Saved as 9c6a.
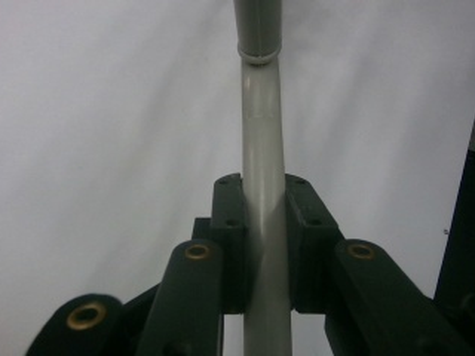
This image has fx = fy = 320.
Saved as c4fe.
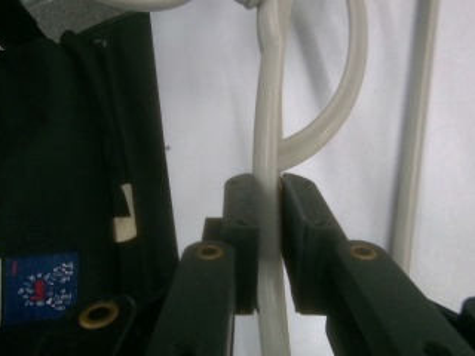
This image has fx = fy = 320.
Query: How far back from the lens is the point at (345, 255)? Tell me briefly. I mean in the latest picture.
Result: Estimated at 6.6 centimetres.
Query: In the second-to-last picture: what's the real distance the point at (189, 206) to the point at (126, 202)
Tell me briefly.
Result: Somewhere around 3.9 centimetres.
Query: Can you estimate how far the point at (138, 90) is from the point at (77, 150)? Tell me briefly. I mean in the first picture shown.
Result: roughly 6.1 centimetres
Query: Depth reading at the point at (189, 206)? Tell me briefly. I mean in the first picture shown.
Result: 19.7 centimetres.
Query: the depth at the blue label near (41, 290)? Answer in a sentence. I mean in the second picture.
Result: Its depth is about 21.4 centimetres.
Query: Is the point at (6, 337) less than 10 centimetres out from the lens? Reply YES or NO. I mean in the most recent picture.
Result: NO
